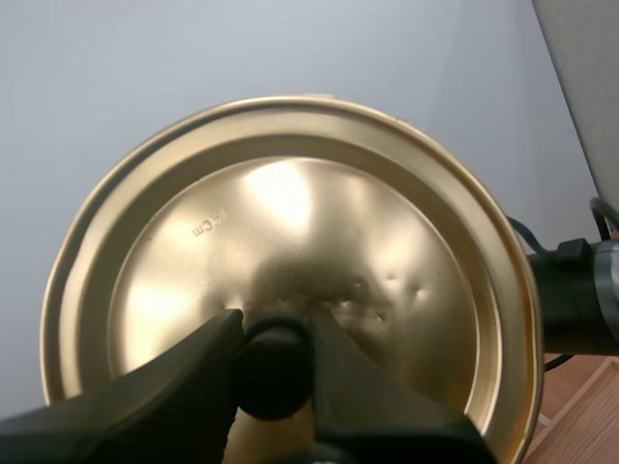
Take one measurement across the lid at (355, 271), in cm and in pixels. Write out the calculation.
True size ~ 16.2 cm
Endpoints: (68, 233), (535, 295)
Size in pixels = sqrt((535 - 68)**2 + (295 - 233)**2) = 471 px
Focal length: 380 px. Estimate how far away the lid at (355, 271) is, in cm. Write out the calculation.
Distance = focal length * true size / size in pixels = 380 * 16.2 / 471 = 13.1 cm
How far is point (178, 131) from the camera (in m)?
0.131
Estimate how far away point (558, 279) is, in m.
0.215
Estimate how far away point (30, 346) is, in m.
0.387
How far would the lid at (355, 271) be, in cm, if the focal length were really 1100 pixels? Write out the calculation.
Distance = focal length * true size / size in pixels = 1100 * 16.2 / 471 = 37.8 cm
